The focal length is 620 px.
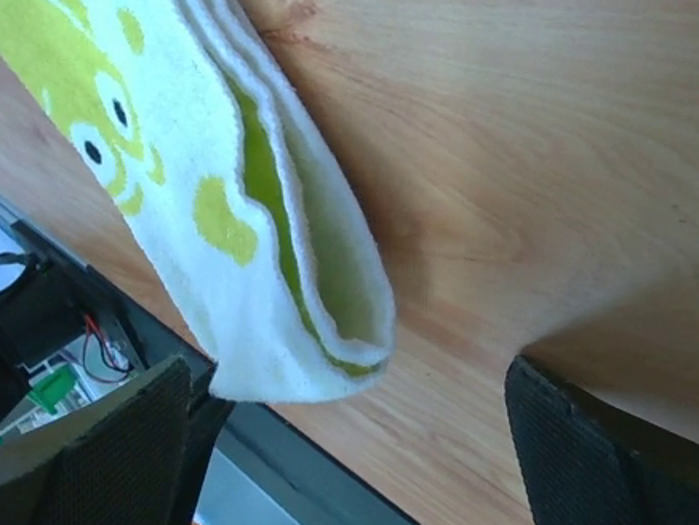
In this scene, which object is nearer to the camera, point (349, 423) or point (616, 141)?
point (616, 141)

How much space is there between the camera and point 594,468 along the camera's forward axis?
9.2 centimetres

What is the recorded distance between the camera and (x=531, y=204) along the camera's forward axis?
11.6 cm

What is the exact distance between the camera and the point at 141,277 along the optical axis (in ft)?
1.18

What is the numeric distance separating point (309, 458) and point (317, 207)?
0.20 meters

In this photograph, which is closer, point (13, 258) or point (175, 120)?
point (175, 120)

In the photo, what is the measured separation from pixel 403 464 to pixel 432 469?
0.060 feet

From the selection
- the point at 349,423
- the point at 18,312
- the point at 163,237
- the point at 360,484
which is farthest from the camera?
the point at 18,312

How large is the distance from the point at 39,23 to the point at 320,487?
245 millimetres

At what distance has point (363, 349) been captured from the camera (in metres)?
0.15

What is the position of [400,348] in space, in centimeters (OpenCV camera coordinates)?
(1.5, 2.5, 18.3)

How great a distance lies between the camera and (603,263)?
0.365 feet

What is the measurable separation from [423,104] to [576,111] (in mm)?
33

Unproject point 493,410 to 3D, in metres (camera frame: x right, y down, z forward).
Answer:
(0.039, 0.040, 0.165)

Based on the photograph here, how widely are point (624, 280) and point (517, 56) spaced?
0.04 meters

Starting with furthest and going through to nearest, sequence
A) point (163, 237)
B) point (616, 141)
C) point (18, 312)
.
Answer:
point (18, 312) > point (163, 237) > point (616, 141)

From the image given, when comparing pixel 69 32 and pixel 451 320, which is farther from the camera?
pixel 69 32

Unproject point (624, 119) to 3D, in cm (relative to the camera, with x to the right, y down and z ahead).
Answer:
(4.2, -2.2, 9.4)

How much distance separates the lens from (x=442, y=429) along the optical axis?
7.61 inches

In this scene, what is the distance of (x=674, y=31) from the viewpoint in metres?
0.08

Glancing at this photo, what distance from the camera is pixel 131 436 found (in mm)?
104

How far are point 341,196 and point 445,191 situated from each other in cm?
2.5

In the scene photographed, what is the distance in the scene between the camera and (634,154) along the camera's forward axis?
0.10 m
